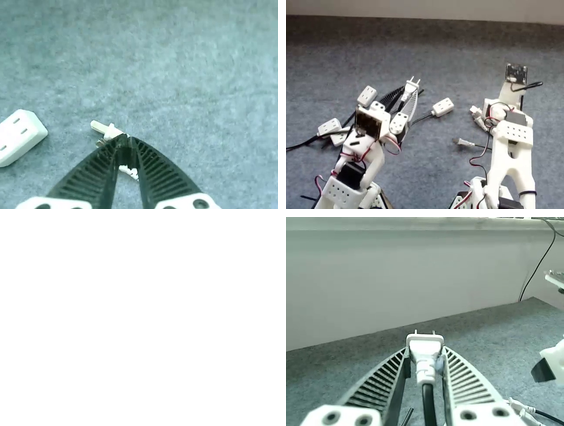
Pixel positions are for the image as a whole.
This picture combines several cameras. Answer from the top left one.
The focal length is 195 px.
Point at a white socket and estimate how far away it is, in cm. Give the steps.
Position in the image: (19, 135)
Edges: (2, 121), (27, 152)
Apparent size = √((27 - 2)² + (152 - 121)²) = 40 px
Real size ≈ 3.4 cm
Distance = focal length · real size / apparent size = 195 · 3.4 / 40 = 16.6 cm
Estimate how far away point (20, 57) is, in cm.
19.8
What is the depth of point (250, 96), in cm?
20.6
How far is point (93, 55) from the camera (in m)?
0.204
